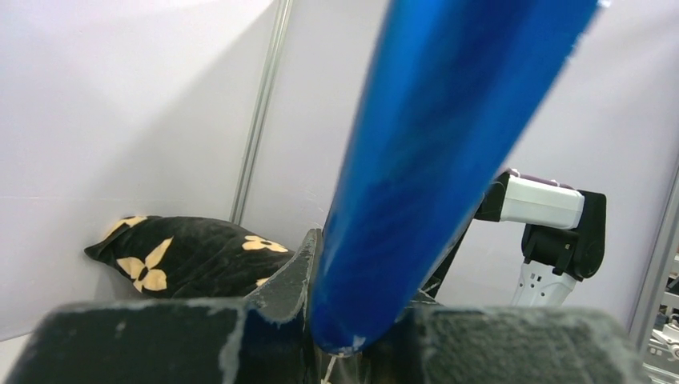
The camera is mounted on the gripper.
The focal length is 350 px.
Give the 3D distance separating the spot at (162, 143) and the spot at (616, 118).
39.5 in
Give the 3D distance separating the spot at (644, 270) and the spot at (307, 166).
32.2 in
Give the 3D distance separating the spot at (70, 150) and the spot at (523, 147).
36.5 in
